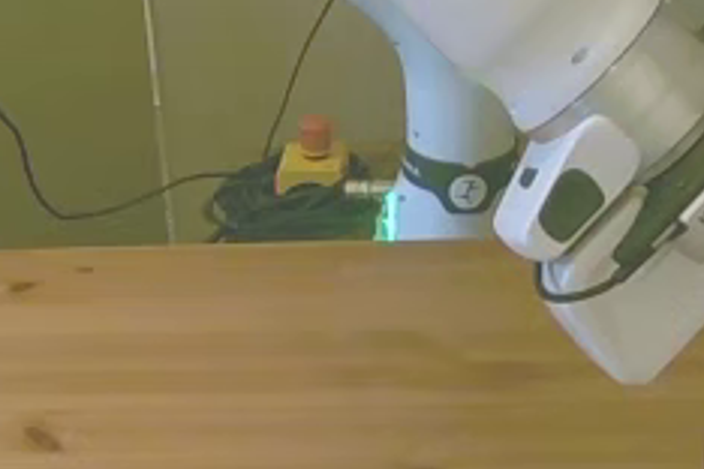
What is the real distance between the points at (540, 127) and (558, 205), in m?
0.038
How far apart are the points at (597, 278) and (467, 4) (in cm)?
14.0
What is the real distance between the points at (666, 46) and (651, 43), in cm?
0.8
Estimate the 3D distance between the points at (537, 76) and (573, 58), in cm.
1.7
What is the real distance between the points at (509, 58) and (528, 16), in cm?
2.1
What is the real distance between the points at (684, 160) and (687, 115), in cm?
2.5
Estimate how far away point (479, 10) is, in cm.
51.0
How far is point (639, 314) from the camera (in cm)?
55.9
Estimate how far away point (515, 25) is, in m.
0.509
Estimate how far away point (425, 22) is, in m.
0.529
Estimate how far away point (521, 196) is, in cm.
56.2
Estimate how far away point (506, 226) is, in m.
0.566
